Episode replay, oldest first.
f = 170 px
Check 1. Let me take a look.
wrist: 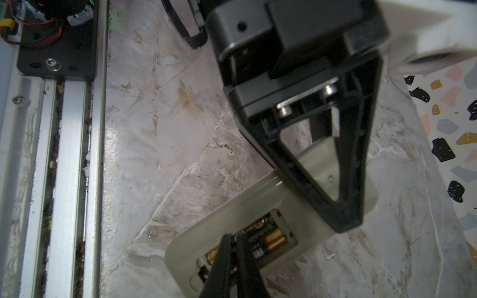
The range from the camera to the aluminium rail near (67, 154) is 19.3 centimeters.
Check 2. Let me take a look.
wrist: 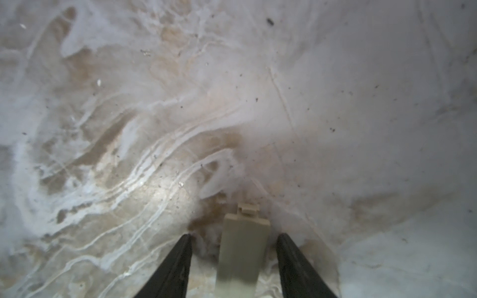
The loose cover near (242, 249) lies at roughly 9.0 centimeters from the camera.
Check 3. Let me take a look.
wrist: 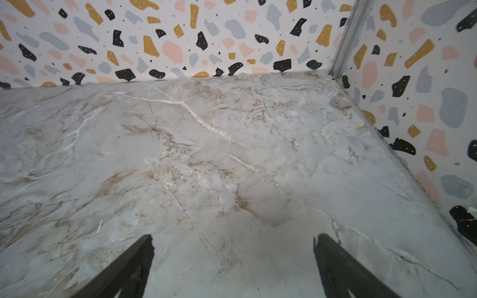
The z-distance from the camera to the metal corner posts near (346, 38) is 45.4 centimeters.
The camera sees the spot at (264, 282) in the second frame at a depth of 10.2 centimeters.
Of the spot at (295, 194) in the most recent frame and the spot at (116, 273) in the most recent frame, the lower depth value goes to the spot at (116, 273) in the most recent frame.
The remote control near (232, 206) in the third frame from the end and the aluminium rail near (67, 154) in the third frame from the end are 21.5 centimeters apart.
